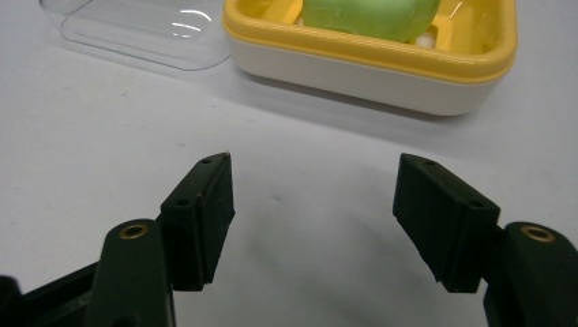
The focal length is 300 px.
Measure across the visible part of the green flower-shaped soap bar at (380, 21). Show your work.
Real span ~ 6.1 cm
Endpoints: (304, 21), (431, 21)
Span in pixels = 431 - 304 = 127 px
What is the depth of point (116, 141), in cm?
14.6
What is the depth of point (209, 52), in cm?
17.8
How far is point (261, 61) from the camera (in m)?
0.143
